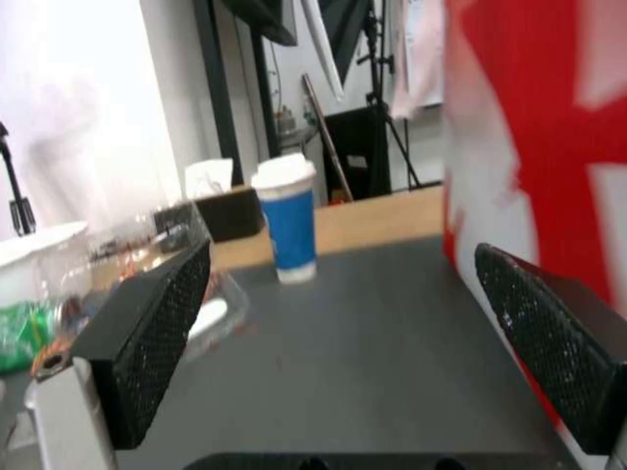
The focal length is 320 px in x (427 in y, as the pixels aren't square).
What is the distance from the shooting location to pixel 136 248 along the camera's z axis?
1.539 ft

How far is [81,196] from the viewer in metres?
0.83

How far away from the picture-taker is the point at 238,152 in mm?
921

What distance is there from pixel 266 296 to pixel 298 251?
2.60 inches

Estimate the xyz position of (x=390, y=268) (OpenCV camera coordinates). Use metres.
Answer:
(0.107, 0.036, 0.449)

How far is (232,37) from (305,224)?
771 millimetres

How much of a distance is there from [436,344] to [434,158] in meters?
2.48

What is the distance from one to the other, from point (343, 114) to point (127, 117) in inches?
82.10

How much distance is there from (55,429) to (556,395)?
0.12 m

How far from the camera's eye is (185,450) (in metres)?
0.26

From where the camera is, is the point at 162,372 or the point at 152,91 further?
the point at 152,91

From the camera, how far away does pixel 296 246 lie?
44.7 cm

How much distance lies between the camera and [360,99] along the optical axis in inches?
100.11

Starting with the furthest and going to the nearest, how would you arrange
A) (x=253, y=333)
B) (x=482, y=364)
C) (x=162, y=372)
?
(x=253, y=333) > (x=482, y=364) > (x=162, y=372)

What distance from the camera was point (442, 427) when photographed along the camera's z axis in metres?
0.23

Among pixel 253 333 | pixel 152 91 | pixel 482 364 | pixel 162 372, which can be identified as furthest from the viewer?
pixel 152 91

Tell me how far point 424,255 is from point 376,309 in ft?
0.42

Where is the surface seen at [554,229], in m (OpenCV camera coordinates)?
(0.128, -0.002, 0.167)

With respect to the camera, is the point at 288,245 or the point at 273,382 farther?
the point at 288,245

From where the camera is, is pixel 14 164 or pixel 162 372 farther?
pixel 14 164

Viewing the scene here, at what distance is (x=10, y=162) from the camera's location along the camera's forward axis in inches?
28.80

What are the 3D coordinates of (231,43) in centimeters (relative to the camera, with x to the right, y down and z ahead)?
(-26.5, -45.9, 100.6)

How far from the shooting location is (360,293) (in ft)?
1.35
